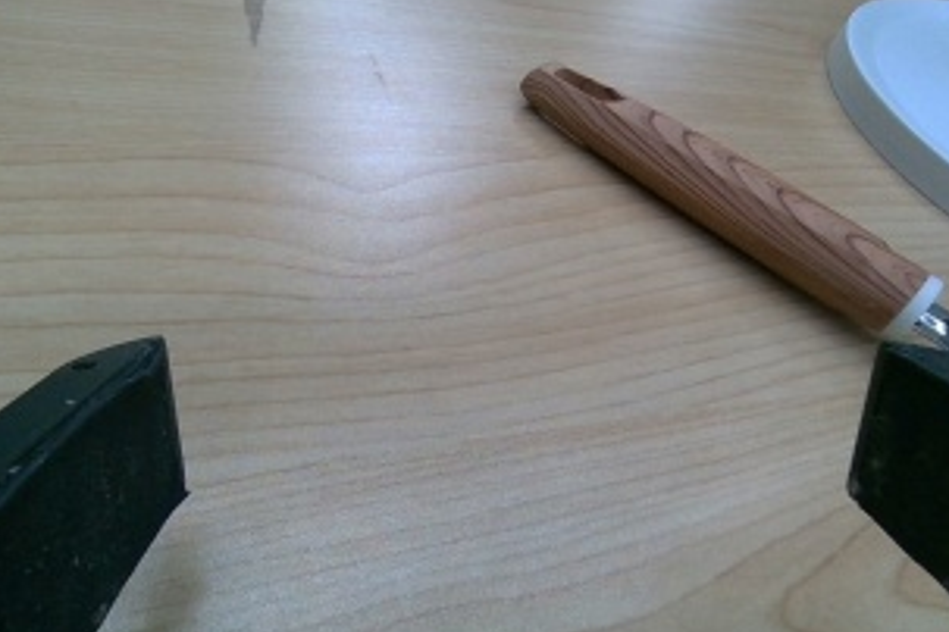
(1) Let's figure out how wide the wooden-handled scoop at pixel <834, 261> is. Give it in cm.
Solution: Just about 1.9 centimetres.
